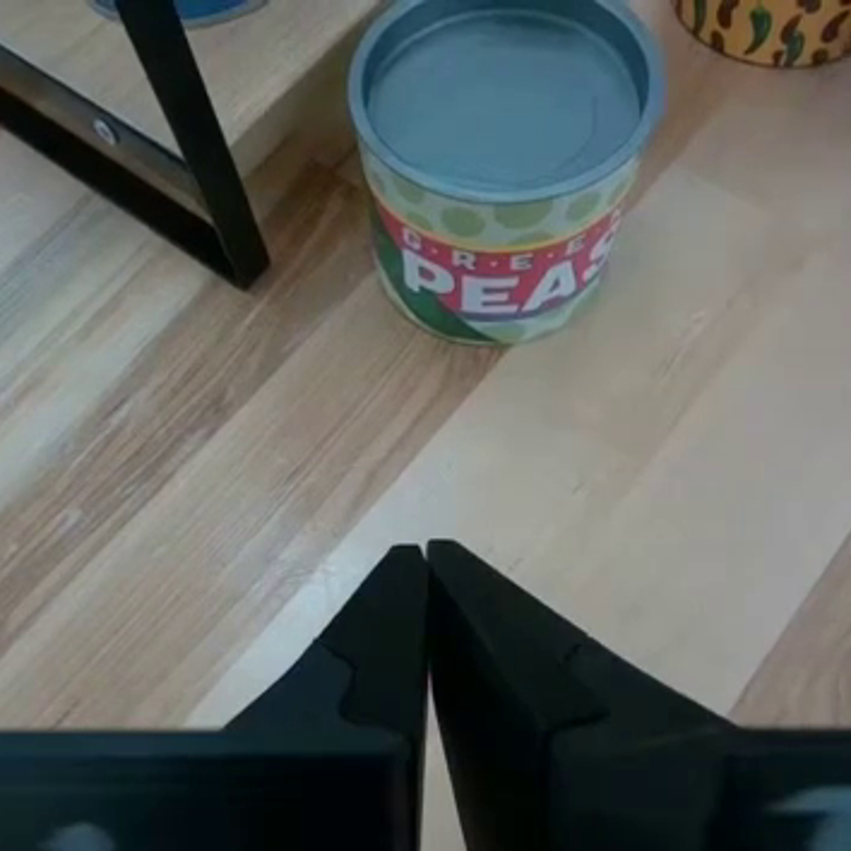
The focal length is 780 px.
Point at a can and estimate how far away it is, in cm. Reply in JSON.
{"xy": [503, 87], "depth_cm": 16.7}
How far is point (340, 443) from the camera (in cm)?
19.5
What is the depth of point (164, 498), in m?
0.20
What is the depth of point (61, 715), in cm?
17.7
